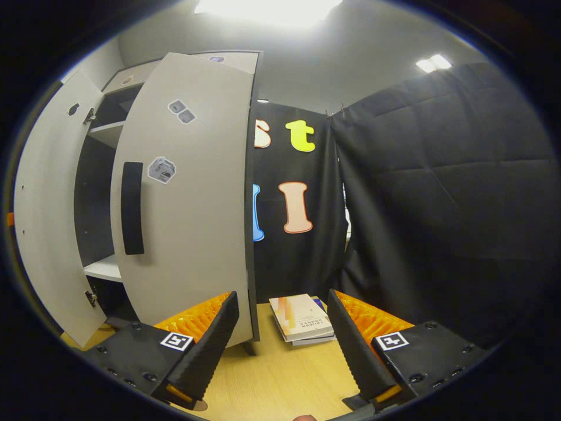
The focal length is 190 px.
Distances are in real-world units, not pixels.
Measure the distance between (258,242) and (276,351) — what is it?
522 mm

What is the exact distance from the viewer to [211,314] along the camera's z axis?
0.10 m

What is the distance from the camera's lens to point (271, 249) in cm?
83.8

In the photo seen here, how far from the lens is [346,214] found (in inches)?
40.12

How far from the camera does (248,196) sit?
360 mm

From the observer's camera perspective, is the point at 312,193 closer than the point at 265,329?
No

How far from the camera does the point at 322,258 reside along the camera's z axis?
937 mm

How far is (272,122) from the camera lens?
3.128ft

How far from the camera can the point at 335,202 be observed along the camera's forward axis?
1002 millimetres

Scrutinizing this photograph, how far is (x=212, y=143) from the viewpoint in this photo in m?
0.31

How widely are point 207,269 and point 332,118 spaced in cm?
122.3

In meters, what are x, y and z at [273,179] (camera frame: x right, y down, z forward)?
(-0.036, -0.172, 0.889)

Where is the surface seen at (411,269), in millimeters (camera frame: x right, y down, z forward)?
(549, 278, 598)

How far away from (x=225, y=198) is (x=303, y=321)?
492 millimetres

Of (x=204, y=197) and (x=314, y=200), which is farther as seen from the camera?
(x=314, y=200)

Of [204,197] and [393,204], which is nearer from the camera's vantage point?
[204,197]

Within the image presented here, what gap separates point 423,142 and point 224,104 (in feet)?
2.42
